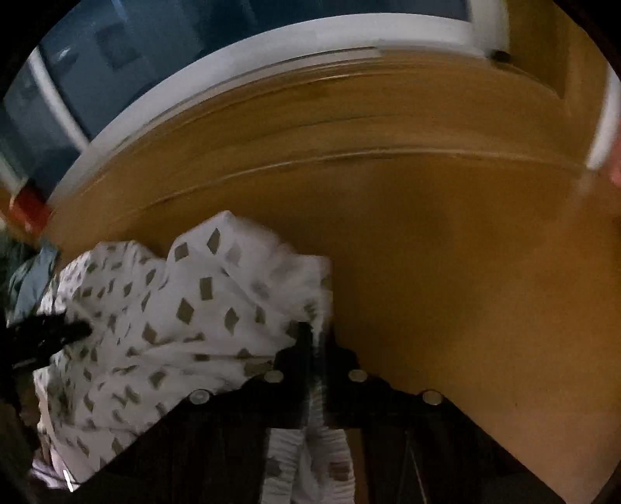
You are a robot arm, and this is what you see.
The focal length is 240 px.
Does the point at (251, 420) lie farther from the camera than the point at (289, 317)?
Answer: No.
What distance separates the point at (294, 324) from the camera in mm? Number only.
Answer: 120
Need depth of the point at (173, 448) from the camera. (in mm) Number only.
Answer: 41
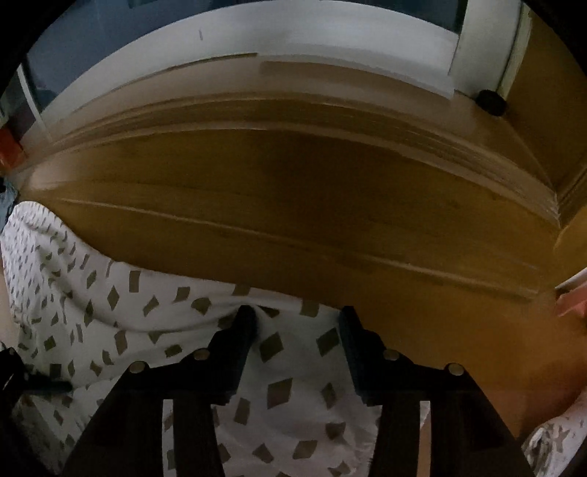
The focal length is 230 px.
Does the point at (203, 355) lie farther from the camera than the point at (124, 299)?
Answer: No.
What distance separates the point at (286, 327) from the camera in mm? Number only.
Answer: 128
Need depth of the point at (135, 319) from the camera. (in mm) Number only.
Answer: 138
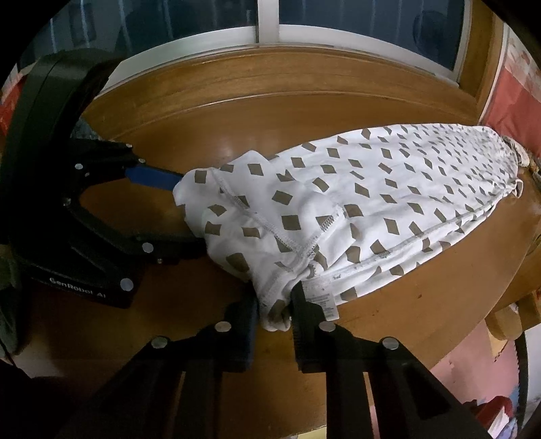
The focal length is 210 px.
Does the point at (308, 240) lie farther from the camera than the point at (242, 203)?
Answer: No.
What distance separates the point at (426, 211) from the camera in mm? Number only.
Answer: 156
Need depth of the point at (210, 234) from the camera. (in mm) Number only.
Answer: 139
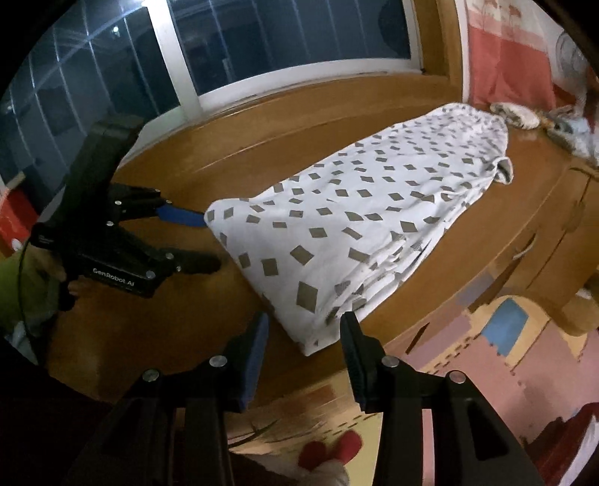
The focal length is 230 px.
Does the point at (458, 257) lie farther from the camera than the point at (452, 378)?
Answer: Yes.
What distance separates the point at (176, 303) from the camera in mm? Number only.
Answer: 194
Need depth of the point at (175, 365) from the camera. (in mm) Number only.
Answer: 156
